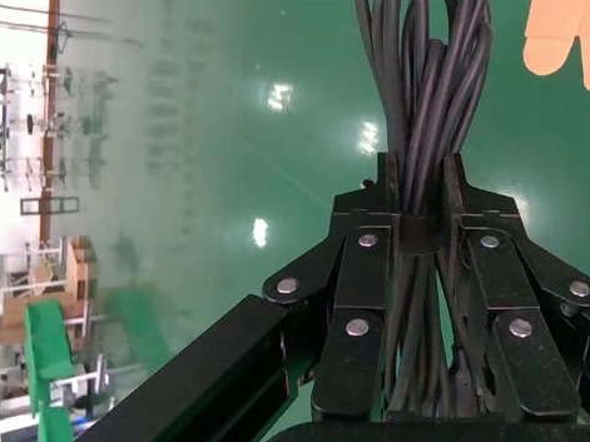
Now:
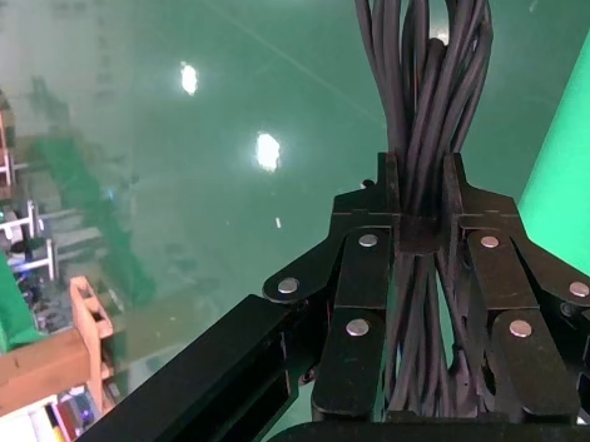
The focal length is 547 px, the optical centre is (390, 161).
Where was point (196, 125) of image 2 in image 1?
hidden
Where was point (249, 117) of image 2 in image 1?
hidden
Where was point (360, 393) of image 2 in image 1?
on the gripper
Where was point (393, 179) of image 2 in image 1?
on the gripper
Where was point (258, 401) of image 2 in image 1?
on the gripper
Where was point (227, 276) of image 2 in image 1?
out of view
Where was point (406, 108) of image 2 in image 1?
on the gripper
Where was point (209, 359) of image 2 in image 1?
on the gripper
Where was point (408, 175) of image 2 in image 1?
on the gripper
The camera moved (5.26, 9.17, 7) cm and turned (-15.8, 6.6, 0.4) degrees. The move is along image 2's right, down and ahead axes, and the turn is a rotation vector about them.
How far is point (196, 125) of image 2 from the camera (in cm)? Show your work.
In image 1: hidden, so can't triangulate
Estimated depth ≈ 90.6 cm
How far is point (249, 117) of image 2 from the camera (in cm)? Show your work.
In image 1: hidden, so can't triangulate
Estimated depth ≈ 77.6 cm
